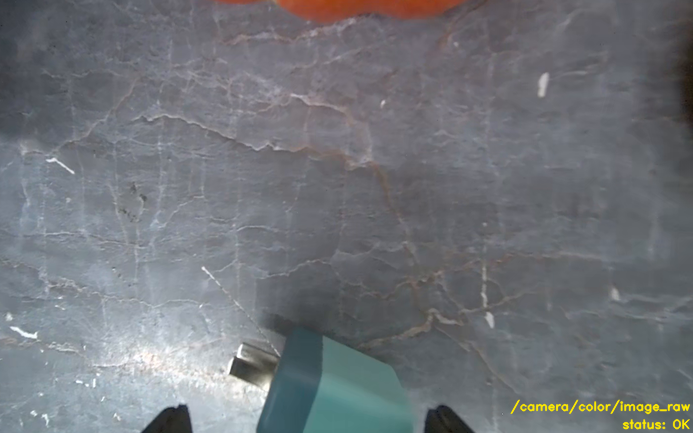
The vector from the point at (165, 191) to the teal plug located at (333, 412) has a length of 11 cm.
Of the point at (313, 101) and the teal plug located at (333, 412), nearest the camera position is the teal plug located at (333, 412).
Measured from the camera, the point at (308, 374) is 10 cm away.
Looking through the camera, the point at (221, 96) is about 14 cm away.
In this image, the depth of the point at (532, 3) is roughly 14 cm.
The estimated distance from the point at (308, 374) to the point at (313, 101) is 10 cm.
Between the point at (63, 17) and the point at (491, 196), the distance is 20 cm.
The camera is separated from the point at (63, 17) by 14 cm.
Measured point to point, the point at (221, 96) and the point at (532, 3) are 13 cm apart.
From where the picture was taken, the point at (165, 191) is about 14 cm away.
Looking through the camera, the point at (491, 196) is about 14 cm away.
